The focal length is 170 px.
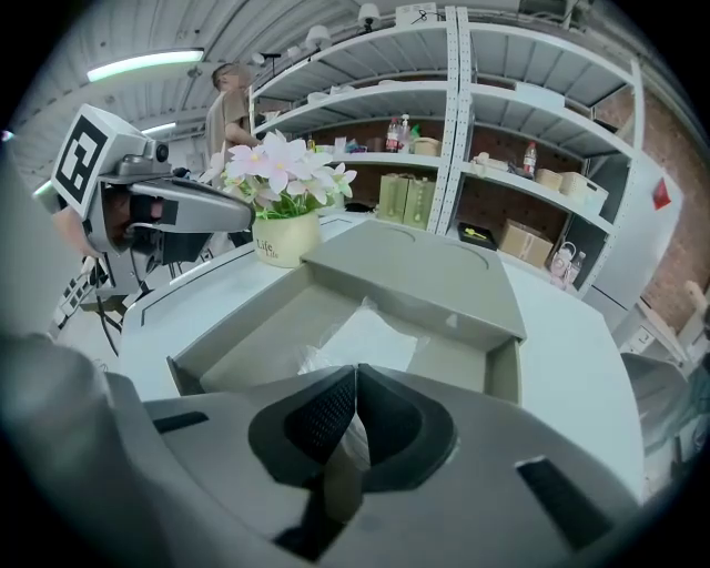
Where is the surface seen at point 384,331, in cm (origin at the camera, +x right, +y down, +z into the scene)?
(2.6, 4.5, 15.5)

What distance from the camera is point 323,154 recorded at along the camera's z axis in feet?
0.609

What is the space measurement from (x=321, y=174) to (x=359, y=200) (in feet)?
5.608

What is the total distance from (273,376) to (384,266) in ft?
0.482

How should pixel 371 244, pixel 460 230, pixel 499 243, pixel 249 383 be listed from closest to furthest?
pixel 249 383 < pixel 371 244 < pixel 499 243 < pixel 460 230

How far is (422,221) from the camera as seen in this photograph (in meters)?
0.965

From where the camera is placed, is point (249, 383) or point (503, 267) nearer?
point (249, 383)

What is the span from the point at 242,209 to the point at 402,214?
1.050 metres

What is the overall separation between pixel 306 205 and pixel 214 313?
20.0 centimetres

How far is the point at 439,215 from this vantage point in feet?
2.810

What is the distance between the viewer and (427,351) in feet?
0.466

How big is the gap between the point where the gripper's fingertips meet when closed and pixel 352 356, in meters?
0.031

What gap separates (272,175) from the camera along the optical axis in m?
0.152

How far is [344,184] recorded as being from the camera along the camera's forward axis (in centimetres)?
25.0

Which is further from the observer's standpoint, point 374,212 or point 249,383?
point 374,212

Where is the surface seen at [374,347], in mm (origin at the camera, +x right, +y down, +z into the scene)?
(15, 56, 141)

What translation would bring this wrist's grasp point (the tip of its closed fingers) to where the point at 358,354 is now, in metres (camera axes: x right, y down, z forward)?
(0.009, 0.007, 0.030)

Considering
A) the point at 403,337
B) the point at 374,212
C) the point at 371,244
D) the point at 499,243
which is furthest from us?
the point at 374,212

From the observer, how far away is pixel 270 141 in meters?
0.145

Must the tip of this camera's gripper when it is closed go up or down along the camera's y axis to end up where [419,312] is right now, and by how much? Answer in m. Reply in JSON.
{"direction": "up", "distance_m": 0.027}

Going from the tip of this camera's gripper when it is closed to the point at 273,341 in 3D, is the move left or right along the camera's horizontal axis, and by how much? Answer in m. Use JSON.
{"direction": "left", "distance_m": 0.072}

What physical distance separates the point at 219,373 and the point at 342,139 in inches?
57.30

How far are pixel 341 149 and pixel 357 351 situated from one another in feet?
4.589

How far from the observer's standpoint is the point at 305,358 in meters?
0.134

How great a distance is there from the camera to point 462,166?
2.155ft

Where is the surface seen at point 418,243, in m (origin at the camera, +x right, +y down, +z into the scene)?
(0.089, -0.058, 0.230)

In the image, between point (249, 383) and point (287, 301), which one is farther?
point (287, 301)
